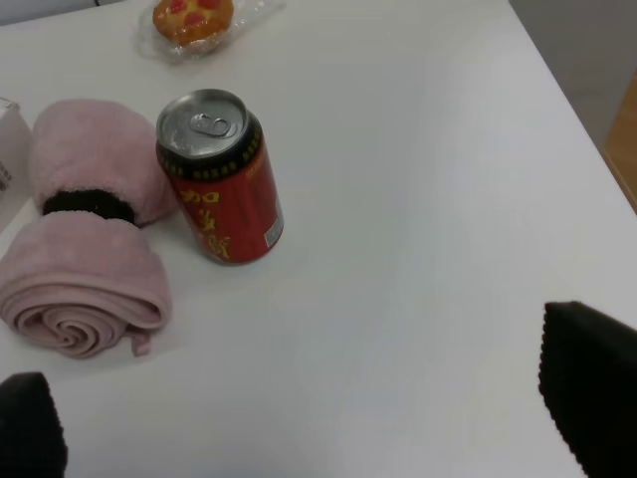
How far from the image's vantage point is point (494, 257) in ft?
1.291

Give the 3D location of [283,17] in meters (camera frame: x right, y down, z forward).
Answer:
(-0.031, -0.213, 0.573)

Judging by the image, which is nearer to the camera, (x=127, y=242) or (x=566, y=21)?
(x=127, y=242)

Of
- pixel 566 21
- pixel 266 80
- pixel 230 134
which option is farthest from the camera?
pixel 566 21

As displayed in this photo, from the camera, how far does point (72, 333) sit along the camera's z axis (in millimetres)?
340

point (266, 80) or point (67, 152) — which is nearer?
point (67, 152)

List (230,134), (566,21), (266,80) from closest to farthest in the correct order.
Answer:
(230,134)
(266,80)
(566,21)

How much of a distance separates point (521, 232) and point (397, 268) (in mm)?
88

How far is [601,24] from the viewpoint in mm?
824

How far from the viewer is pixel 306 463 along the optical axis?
0.320 meters

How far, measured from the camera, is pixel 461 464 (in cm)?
31.5

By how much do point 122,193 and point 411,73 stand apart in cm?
26.9

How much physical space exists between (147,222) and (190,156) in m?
0.132

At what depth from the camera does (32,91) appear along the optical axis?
0.533m

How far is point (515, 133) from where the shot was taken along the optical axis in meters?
0.461

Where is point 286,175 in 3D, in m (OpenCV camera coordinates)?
(-0.022, -0.050, 0.450)

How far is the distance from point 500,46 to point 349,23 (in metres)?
0.137

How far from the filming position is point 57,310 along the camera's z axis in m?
0.318

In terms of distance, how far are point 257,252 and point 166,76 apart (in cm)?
22.7

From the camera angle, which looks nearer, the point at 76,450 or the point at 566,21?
the point at 76,450

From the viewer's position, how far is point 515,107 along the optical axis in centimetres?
47.9

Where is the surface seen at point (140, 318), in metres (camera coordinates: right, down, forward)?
(-0.098, 0.043, 0.339)

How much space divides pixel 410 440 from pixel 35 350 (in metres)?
0.232
